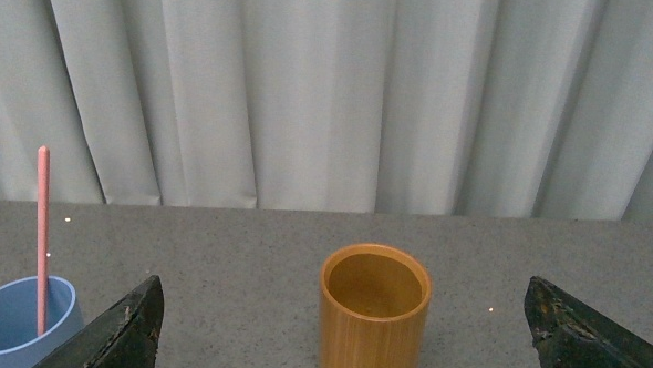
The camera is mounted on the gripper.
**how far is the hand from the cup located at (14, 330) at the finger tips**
Approximately 14.2 inches

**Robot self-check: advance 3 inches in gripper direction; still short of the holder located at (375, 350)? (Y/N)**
Y

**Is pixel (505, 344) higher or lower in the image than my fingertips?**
Lower

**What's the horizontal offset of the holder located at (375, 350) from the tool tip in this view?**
Right: 1.8 inches

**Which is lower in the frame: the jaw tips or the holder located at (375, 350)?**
The holder located at (375, 350)

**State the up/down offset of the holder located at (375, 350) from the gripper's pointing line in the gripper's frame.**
Down: 7.4 inches

